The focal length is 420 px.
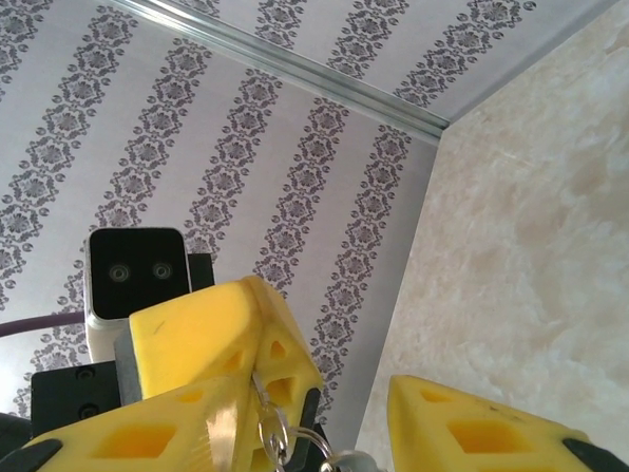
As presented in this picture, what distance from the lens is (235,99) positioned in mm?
744

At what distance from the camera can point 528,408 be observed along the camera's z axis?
13.70 inches

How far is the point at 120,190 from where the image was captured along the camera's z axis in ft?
2.228

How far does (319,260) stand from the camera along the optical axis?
0.738 m

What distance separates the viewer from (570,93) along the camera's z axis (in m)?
0.443

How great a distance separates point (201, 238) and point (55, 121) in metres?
0.302

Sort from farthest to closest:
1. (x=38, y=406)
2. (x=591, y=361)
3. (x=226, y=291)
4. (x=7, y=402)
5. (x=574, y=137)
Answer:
1. (x=7, y=402)
2. (x=574, y=137)
3. (x=591, y=361)
4. (x=38, y=406)
5. (x=226, y=291)

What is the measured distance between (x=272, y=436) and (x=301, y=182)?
649 mm

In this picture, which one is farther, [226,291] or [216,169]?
[216,169]

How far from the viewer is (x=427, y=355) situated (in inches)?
21.03

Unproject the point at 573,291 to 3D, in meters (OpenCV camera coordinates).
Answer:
(0.217, 0.047, 0.347)

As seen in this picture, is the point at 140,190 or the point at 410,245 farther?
the point at 410,245

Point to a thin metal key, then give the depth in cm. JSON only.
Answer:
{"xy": [272, 429], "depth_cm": 12.0}

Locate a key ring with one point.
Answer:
[289,446]

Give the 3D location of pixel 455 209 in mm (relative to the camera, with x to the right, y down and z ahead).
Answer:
(205, -38, 607)

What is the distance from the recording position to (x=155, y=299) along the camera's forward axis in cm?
18.3

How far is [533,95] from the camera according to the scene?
1.675ft

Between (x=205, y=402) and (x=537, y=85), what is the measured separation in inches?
22.29
